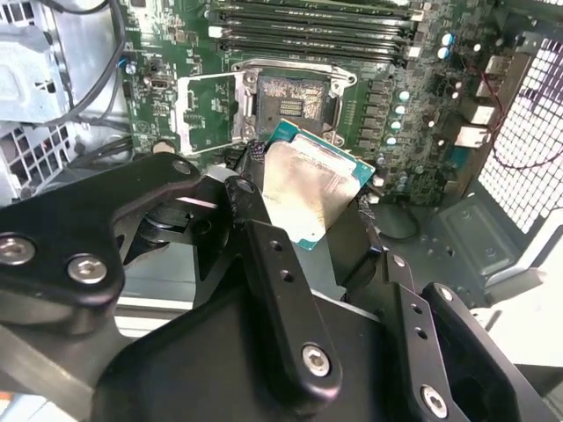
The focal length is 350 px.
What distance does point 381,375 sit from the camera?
0.074 m

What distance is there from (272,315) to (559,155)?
0.764 feet

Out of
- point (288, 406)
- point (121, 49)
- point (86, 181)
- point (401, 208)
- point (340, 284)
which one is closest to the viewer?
point (288, 406)

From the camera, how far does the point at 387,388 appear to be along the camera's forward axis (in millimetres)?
71

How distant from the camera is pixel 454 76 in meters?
0.281

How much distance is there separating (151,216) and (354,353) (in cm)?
6.5

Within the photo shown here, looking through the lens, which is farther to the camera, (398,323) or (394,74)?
(394,74)

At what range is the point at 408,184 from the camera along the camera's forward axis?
0.343m

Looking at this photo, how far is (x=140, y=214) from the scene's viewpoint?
0.282 ft

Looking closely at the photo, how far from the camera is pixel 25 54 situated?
0.666 feet

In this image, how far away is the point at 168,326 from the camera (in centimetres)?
6.4

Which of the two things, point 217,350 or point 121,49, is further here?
point 121,49

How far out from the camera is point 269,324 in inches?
2.60

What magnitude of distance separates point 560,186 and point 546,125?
4.3 cm

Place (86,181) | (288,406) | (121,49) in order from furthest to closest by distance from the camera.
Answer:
(121,49) → (86,181) → (288,406)

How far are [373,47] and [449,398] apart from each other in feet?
0.862

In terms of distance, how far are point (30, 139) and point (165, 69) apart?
12.1cm

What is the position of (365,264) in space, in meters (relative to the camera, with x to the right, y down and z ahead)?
(0.031, 0.020, 0.125)

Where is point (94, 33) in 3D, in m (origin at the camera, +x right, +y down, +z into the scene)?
(-0.152, -0.144, 0.282)

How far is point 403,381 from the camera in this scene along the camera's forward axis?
0.068 metres

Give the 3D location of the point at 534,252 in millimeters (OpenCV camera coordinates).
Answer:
(161, 27, 218)

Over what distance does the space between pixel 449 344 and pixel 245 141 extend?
0.252 meters

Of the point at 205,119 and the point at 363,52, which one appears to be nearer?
the point at 363,52
